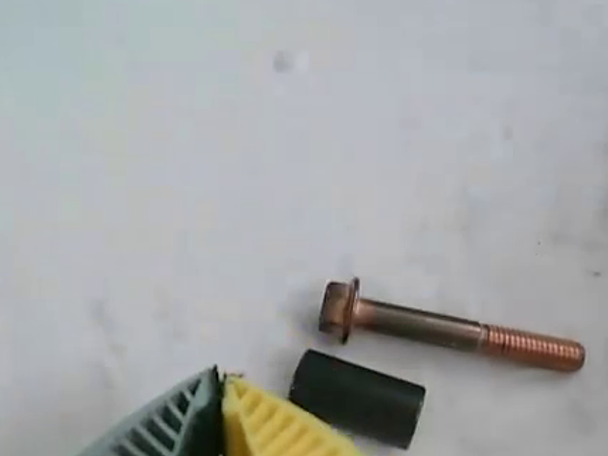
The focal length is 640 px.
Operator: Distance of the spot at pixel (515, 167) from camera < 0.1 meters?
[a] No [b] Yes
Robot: [a] No
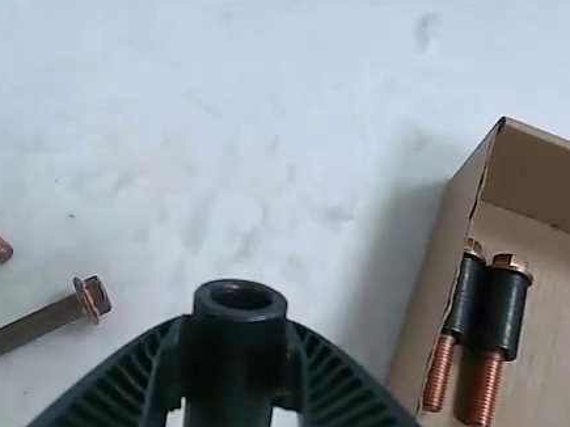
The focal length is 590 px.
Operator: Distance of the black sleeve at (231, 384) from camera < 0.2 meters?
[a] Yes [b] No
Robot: [a] Yes
